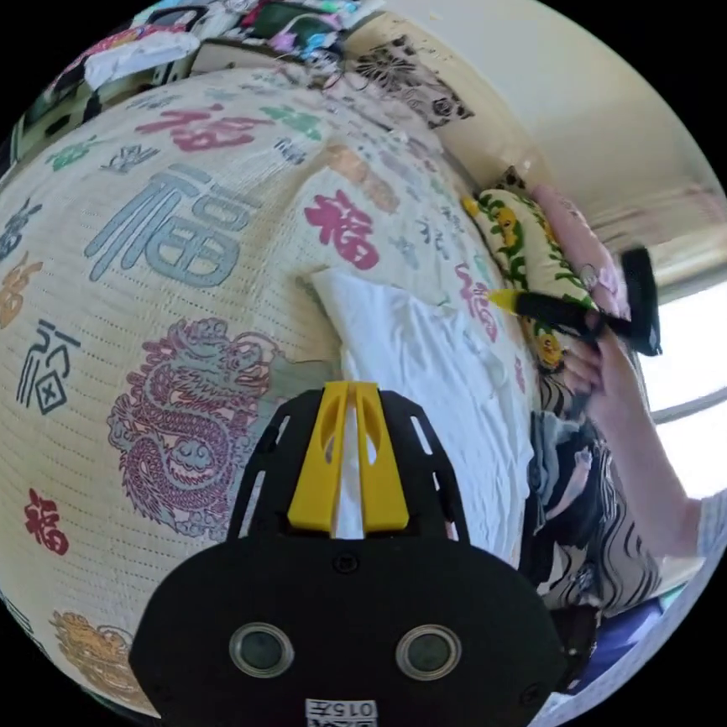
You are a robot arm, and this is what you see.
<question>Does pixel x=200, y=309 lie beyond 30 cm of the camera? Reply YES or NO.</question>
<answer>NO.</answer>
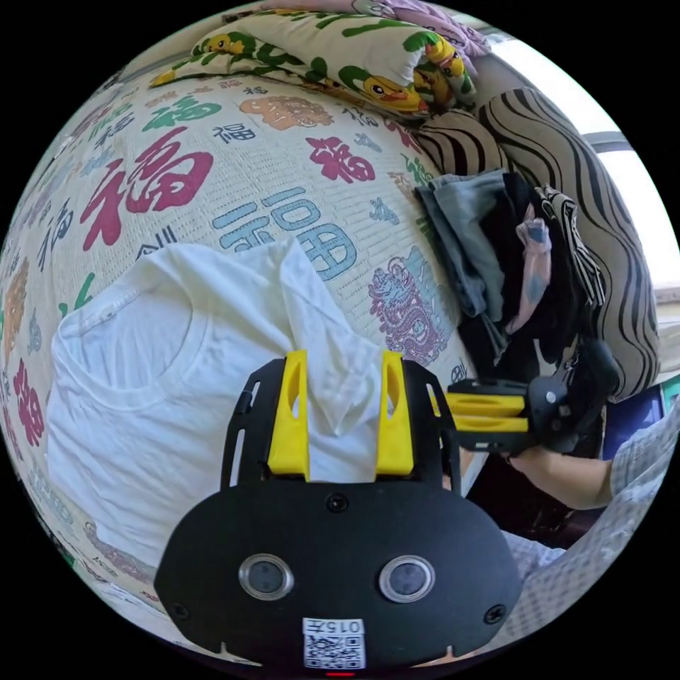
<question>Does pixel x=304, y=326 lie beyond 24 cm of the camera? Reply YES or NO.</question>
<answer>NO.</answer>
